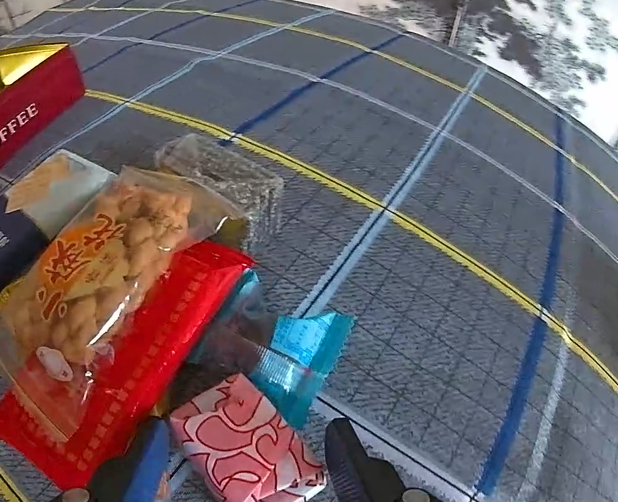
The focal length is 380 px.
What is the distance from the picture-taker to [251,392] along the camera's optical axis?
114 mm

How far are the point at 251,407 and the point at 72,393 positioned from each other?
5.7 centimetres

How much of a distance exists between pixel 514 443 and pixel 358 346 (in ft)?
0.280

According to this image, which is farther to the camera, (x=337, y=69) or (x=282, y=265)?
(x=337, y=69)

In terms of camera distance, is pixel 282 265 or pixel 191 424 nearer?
pixel 191 424

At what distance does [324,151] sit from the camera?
228 millimetres

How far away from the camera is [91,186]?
17.5 centimetres

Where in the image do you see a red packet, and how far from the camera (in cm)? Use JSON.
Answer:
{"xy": [153, 354], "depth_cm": 10.5}

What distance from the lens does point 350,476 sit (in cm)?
8.4

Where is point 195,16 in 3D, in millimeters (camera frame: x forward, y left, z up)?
(393, 123, 301)

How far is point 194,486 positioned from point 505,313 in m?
0.164

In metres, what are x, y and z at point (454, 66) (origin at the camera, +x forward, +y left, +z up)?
(0.368, -0.168, 0.211)

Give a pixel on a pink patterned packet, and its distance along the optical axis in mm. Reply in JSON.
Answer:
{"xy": [251, 452], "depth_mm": 100}

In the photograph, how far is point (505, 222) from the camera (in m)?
0.215

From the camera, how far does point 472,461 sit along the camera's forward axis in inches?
4.99

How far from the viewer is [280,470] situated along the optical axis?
9.9 cm

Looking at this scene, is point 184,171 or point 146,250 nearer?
point 146,250

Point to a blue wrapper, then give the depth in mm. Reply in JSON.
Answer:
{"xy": [294, 354], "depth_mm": 126}

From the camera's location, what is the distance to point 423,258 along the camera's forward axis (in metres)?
0.186

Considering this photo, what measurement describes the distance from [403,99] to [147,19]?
34.0cm
